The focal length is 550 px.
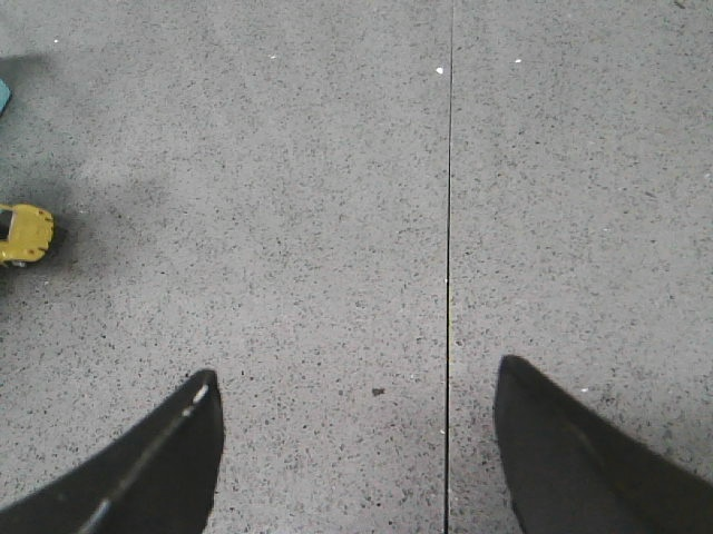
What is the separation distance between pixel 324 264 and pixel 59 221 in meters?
0.230

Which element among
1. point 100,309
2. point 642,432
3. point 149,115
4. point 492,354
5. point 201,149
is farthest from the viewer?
point 149,115

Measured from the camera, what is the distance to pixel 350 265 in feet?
1.203

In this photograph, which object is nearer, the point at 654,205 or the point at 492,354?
the point at 492,354

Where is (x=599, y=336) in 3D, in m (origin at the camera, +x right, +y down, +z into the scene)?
(0.138, 0.046, 0.310)

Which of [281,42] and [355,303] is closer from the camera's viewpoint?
[355,303]

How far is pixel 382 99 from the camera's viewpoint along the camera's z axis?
43.3cm

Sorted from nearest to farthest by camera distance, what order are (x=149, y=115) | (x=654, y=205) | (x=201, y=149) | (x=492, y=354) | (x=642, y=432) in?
(x=642, y=432) < (x=492, y=354) < (x=654, y=205) < (x=201, y=149) < (x=149, y=115)

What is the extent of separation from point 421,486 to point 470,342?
85 mm

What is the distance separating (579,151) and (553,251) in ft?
0.261

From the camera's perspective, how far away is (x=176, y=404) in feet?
0.314

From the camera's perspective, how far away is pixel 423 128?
40.9 centimetres

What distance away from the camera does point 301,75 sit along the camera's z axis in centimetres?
46.6

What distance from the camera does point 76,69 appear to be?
1.760ft

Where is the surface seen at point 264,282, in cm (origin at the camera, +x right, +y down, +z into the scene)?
(-6.1, 1.9, 37.5)

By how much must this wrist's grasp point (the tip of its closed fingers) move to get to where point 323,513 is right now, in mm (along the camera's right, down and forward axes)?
(-19, 108, 180)

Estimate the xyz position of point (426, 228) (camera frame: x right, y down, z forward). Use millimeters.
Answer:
(49, -17, 368)

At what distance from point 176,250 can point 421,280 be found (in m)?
0.183

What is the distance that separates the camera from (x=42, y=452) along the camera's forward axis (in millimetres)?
350

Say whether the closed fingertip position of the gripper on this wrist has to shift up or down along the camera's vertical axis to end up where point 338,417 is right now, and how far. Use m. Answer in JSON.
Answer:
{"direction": "down", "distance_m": 0.063}

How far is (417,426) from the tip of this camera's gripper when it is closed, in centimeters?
20.4

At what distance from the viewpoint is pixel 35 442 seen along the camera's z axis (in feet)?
1.162

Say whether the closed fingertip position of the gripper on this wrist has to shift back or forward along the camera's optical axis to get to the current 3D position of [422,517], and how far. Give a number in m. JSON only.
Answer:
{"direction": "forward", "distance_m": 0.169}

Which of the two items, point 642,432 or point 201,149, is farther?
point 201,149

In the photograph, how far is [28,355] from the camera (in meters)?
0.387

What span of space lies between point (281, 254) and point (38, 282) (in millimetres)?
191

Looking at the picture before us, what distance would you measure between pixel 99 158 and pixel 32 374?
0.187 meters
